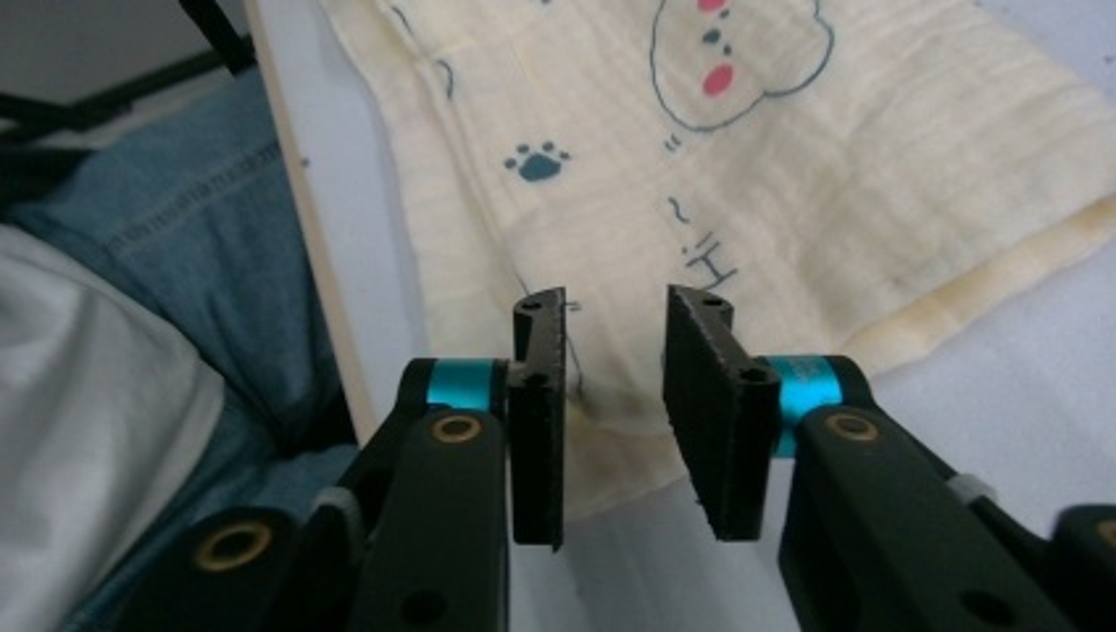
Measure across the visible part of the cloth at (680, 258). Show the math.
True size ≈ 14.9 cm
Endpoints: (417, 258), (1077, 258)
Apparent size = 1077 - 417 = 660 px
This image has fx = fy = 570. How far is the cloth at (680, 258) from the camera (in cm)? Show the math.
Depth = focal length × true size / apparent size = 570 × 14.9 / 660 = 12.9 cm
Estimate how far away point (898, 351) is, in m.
0.116
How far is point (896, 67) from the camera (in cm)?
14.9
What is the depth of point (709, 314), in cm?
8.9
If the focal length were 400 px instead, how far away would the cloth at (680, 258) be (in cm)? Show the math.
Depth = focal length × true size / apparent size = 400 × 14.9 / 660 = 9.0 cm
